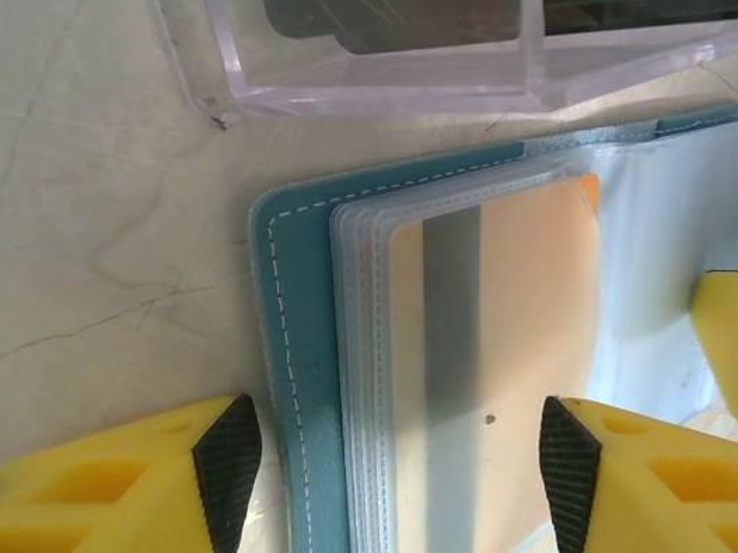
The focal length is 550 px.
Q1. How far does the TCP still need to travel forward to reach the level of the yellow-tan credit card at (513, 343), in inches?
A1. The approach depth from the fingertips to the yellow-tan credit card at (513, 343) is about 0.7 in.

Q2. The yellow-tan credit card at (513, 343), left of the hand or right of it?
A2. The yellow-tan credit card at (513, 343) is positioned to the gripper's right.

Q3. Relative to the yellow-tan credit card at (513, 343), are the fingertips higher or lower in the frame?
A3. In the frame, the fingertips appear lower than the yellow-tan credit card at (513, 343).

